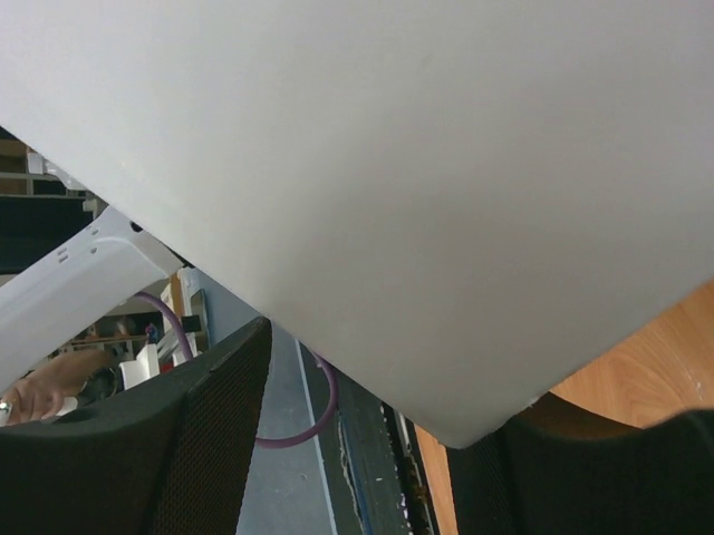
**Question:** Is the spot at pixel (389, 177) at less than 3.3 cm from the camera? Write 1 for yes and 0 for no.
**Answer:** 0

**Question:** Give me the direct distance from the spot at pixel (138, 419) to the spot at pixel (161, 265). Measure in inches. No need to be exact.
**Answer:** 13 in

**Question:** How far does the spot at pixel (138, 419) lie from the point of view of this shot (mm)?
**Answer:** 72 mm

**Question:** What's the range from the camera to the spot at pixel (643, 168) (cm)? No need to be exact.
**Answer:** 7 cm

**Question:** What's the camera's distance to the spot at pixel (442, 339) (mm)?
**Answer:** 81 mm

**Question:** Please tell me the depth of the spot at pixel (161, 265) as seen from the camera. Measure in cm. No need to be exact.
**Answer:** 38 cm

